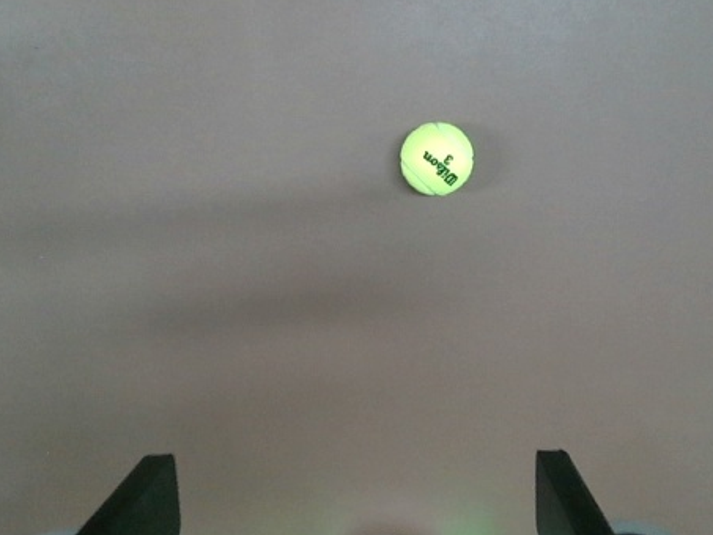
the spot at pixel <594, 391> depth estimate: 659 mm.
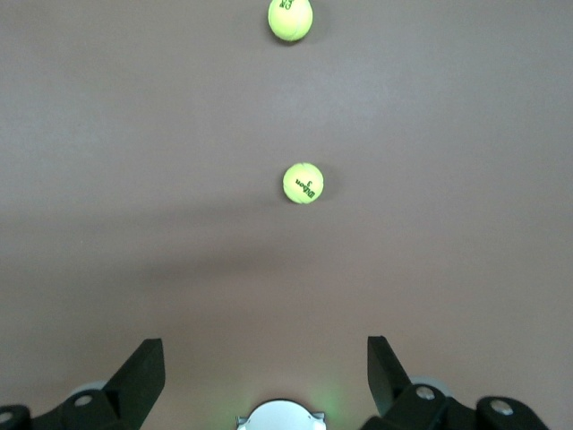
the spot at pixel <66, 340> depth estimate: 696 mm.
